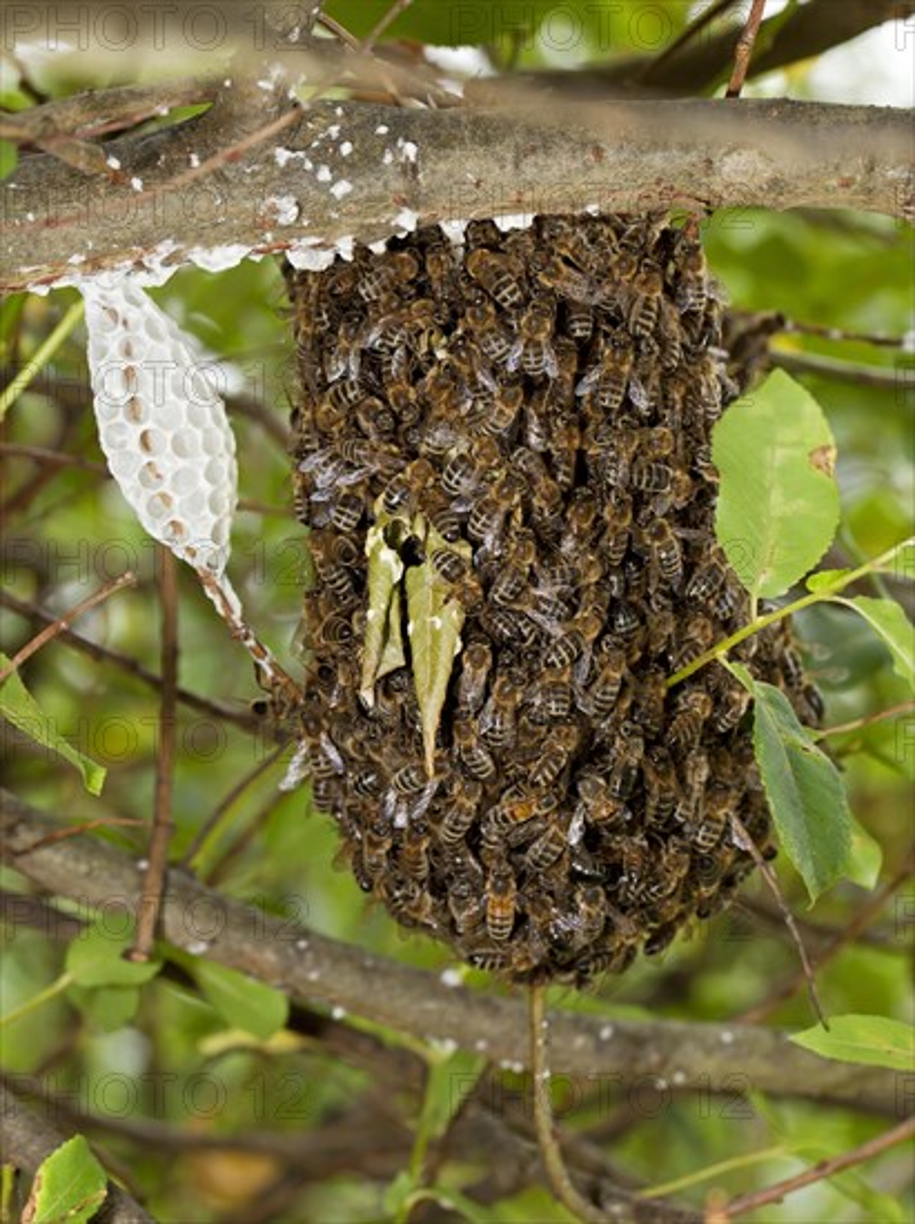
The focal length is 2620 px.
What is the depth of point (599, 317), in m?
0.46
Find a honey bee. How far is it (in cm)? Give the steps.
Pixel: (660, 786)
Endpoints: (657, 746), (660, 822)
Apparent size = sqrt((660 - 657)^2 + (822 - 746)^2) = 76 px
True size ≈ 1.3 cm
Distance = focal length * true size / apparent size = 2620 * 1.3 / 76 = 44.8 cm
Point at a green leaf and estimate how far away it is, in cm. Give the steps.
Pixel: (433, 635)
Endpoints: (430, 775), (433, 530)
Apparent size = sqrt((433 - 430)^2 + (775 - 530)^2) = 245 px
True size ≈ 4.2 cm
Distance = focal length * true size / apparent size = 2620 * 4.2 / 245 = 44.9 cm
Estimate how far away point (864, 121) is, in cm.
41.3
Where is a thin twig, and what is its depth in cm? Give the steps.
Pixel: (161, 768)
Endpoints: (143, 960), (170, 550)
Apparent size = sqrt((170 - 143)^2 + (960 - 550)^2) = 411 px
True size ≈ 8.7 cm
Distance = focal length * true size / apparent size = 2620 * 8.7 / 411 = 55.5 cm
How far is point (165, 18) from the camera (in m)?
0.40
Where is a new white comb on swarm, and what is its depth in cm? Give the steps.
Pixel: (161, 426)
Endpoints: (110, 285), (217, 579)
Apparent size = sqrt((217 - 110)^2 + (579 - 285)^2) = 313 px
True size ≈ 5.5 cm
Distance = focal length * true size / apparent size = 2620 * 5.5 / 313 = 46.0 cm
